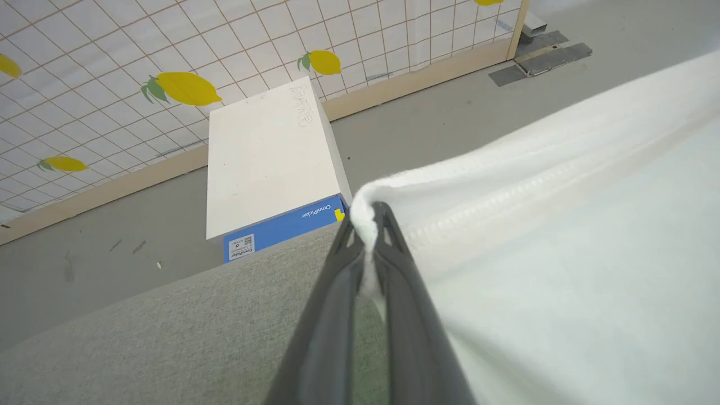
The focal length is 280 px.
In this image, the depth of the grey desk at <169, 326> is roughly 15.5 cm.
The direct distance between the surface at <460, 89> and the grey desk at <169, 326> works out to 70.5 cm.
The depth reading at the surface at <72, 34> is 39.4 cm.
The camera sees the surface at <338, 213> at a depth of 41.5 cm.
